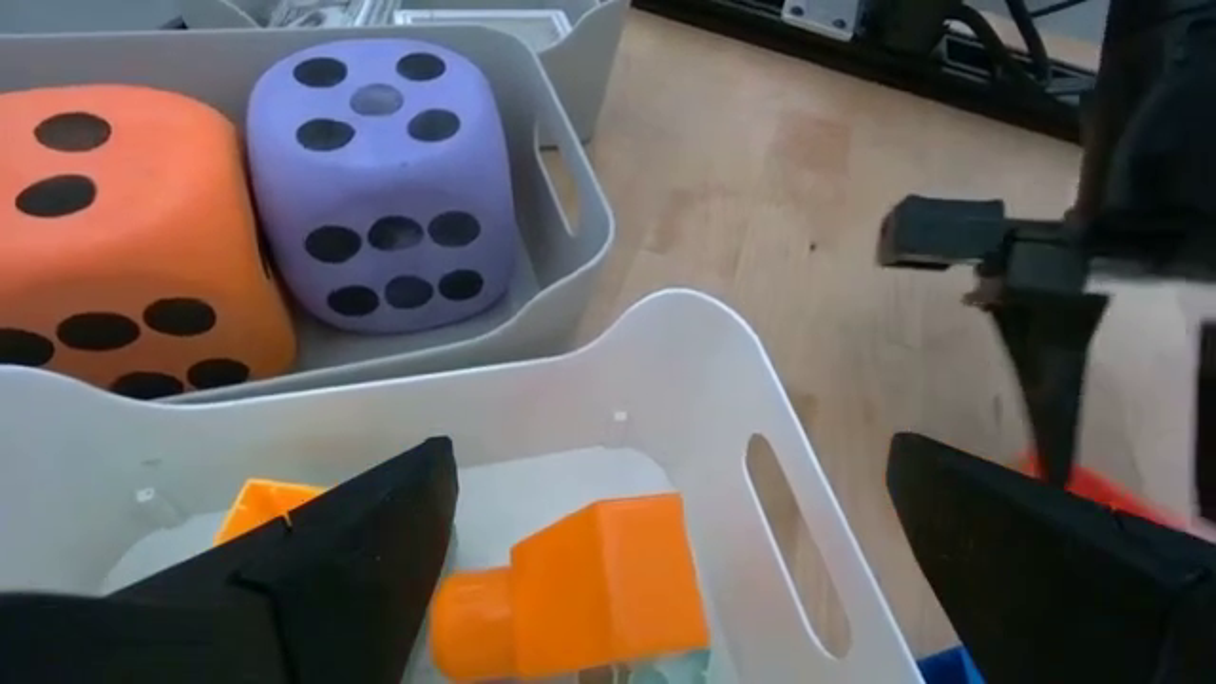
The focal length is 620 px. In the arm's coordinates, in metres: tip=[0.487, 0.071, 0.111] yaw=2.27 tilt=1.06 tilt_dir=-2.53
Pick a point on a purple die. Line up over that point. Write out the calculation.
Purple die: at (377, 141)
Spot straight below the gripper: (644, 513)
Gap right in the picture: about -0.082 m
Gap up in the picture: about 0.114 m
Picture right, in the arm's axes = (cos(yaw), sin(yaw)) = (cos(2.27), sin(2.27)) = (-0.644, 0.765)
Picture up, in the arm's axes = (-sin(yaw), cos(yaw)) = (-0.765, -0.644)
Move = gap right * picture right + gap up * picture up = -0.082 * (-0.644, 0.765) + 0.114 * (-0.765, -0.644) = (-0.034, -0.136) m
Target = tip + move = (0.487, 0.071) + (-0.034, -0.136) = (0.453, -0.065) m
Length of the move = sqrt((-0.034)^2 + (-0.136)^2) = 0.140 m
Already lined up (within 0.02 m)? 0.140 >= 0.02, so no
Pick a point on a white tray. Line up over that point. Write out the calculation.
White tray: at (622, 418)
Spot straight below the gripper: (644, 513)
Gap right in the picture: about 0.006 m (measured parallel to the ground, though from here the point appears left of the landing spot)
Gap up in the picture: about 0.063 m
Picture right, in the arm's axes = (cos(yaw), sin(yaw)) = (cos(2.27), sin(2.27)) = (-0.644, 0.765)
Picture up, in the arm's axes = (-sin(yaw), cos(yaw)) = (-0.765, -0.644)
Move = gap right * picture right + gap up * picture up = 0.006 * (-0.644, 0.765) + 0.063 * (-0.765, -0.644) = (-0.052, -0.036) m
Target = tip + move = (0.487, 0.071) + (-0.052, -0.036) = (0.435, 0.035) m
Length of the move = sqrt((-0.052)^2 + (-0.036)^2) = 0.063 m
Already lined up (within 0.02 m)? 0.063 >= 0.02, so no
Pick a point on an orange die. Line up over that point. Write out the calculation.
Orange die: at (141, 303)
Spot straight below the gripper: (644, 513)
Gap right in the picture: about -0.130 m
Gap up in the picture: about 0.056 m
Picture right, in the arm's axes = (cos(yaw), sin(yaw)) = (cos(2.27), sin(2.27)) = (-0.644, 0.765)
Picture up, in the arm's axes = (-sin(yaw), cos(yaw)) = (-0.765, -0.644)
Move = gap right * picture right + gap up * picture up = -0.130 * (-0.644, 0.765) + 0.056 * (-0.765, -0.644) = (0.041, -0.136) m
Target = tip + move = (0.487, 0.071) + (0.041, -0.136) = (0.528, -0.065) m
Length of the move = sqrt(0.041^2 + (-0.136)^2) = 0.142 m
Already lined up (within 0.02 m)? 0.142 >= 0.02, so no
